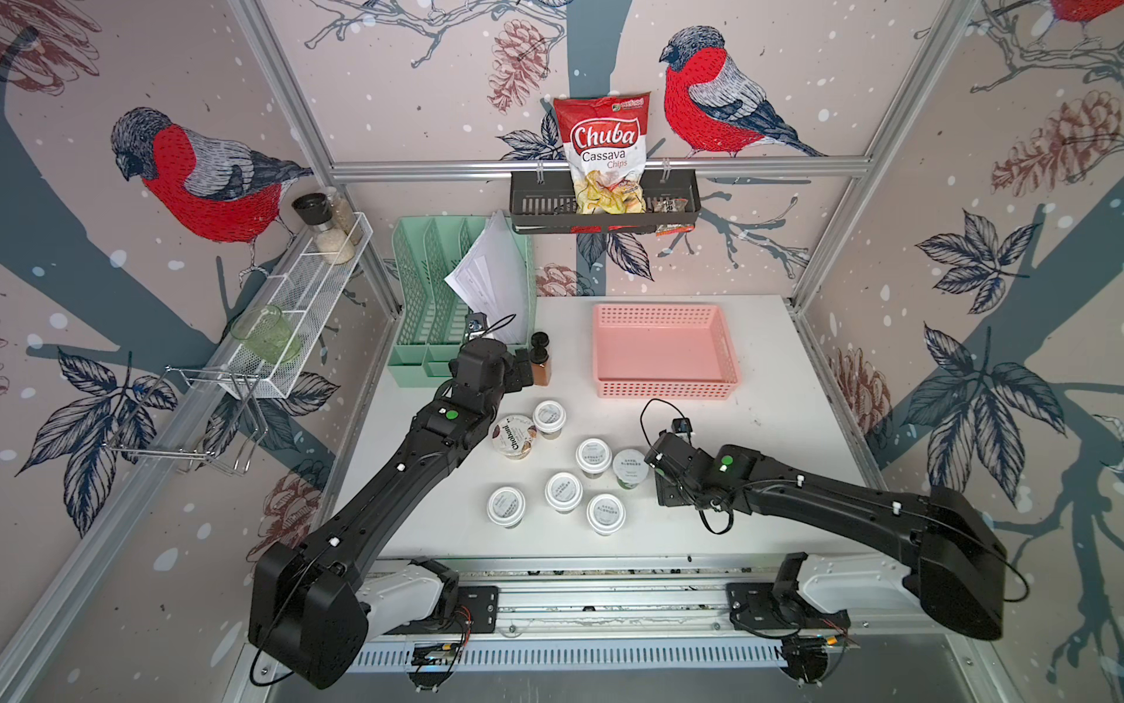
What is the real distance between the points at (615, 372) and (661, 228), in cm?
36.3
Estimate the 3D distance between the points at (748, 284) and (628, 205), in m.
0.542
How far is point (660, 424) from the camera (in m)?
0.795
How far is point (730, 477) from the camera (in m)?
0.573
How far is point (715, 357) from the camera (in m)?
1.104
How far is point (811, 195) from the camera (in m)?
1.043
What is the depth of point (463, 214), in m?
1.075
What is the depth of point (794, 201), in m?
1.067
